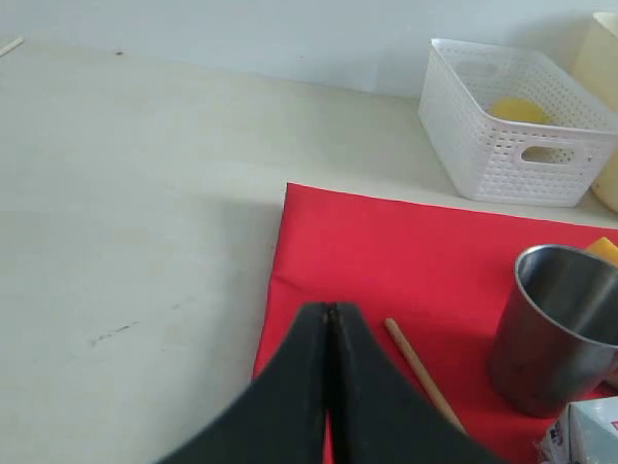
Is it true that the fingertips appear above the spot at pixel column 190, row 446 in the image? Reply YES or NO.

YES.

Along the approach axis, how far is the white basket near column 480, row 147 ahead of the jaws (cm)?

~34.7 centimeters.

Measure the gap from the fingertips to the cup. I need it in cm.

~25.5 centimeters.

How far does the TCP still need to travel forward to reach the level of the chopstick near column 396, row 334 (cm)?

~18.0 centimeters.

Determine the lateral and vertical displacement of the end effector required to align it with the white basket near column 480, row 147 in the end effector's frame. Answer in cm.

Right: 13.7 centimeters and down: 4.1 centimeters.

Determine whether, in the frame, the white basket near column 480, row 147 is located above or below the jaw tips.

Above.

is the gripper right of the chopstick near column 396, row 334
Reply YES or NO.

NO.

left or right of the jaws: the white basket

Right.

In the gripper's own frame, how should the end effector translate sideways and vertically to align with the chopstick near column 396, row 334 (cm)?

Right: 4.4 centimeters and down: 12.5 centimeters.

